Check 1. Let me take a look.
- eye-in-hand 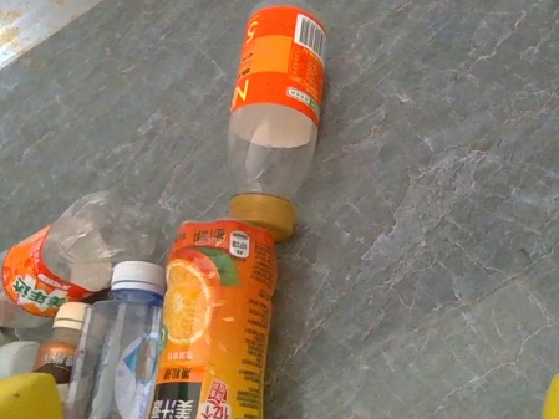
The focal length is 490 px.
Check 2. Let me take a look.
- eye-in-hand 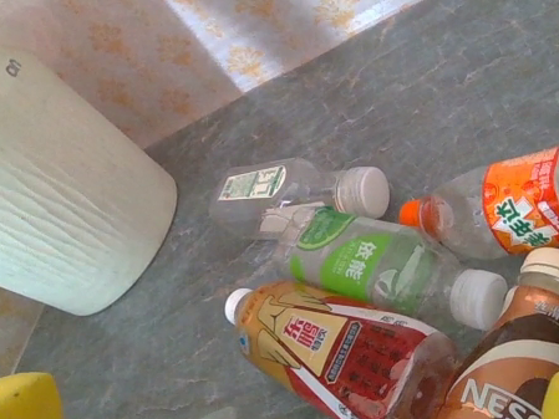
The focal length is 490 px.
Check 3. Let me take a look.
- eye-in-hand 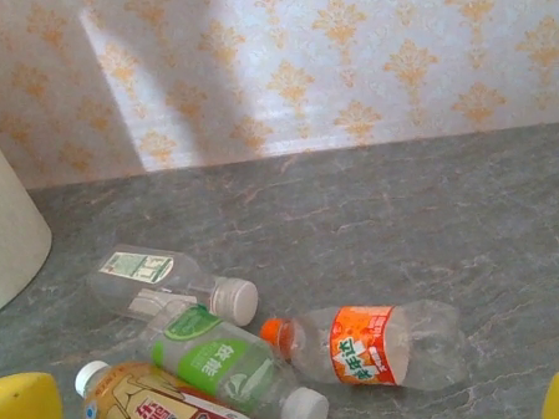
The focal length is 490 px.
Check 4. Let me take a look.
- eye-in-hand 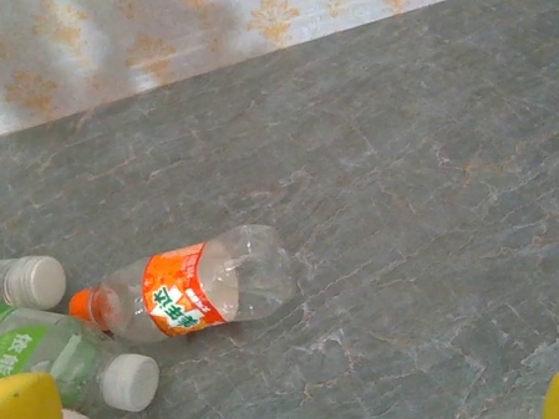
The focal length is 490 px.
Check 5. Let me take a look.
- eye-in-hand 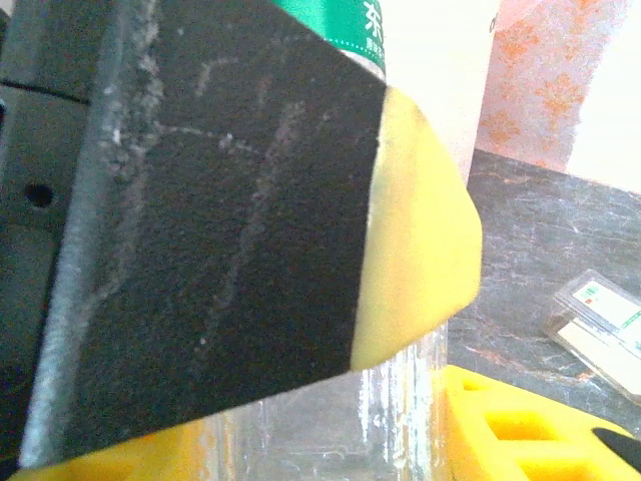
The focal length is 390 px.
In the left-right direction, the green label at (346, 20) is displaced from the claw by 0.5 centimetres to the right.
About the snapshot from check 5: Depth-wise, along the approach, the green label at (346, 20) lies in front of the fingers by 3.9 centimetres.
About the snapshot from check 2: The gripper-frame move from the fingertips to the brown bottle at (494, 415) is 8.3 centimetres to the right, 9.7 centimetres down and 8.0 centimetres forward.
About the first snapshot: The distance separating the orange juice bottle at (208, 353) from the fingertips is 15.3 centimetres.
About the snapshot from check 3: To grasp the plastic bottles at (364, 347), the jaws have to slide right.
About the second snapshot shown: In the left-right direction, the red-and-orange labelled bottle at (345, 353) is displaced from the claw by 2.4 centimetres to the right.
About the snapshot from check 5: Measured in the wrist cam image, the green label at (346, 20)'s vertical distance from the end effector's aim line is 7.8 centimetres up.
